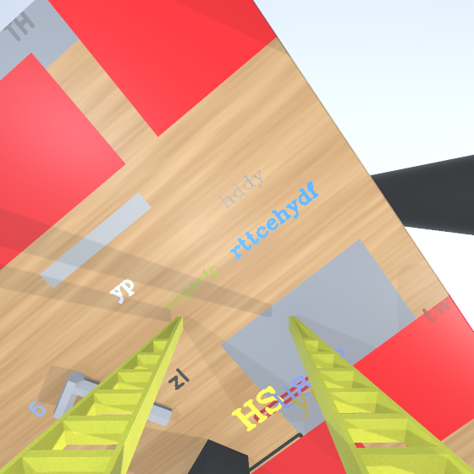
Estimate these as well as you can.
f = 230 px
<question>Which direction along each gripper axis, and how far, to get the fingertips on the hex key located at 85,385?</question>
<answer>Left by 93mm; down by 39mm; back by 5mm</answer>
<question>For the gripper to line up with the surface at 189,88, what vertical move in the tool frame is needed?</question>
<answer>Up by 135mm</answer>
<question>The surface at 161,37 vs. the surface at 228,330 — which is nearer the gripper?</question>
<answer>The surface at 228,330</answer>
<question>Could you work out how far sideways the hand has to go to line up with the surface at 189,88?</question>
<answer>Left by 26mm</answer>
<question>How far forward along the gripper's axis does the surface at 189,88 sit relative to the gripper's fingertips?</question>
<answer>8mm</answer>
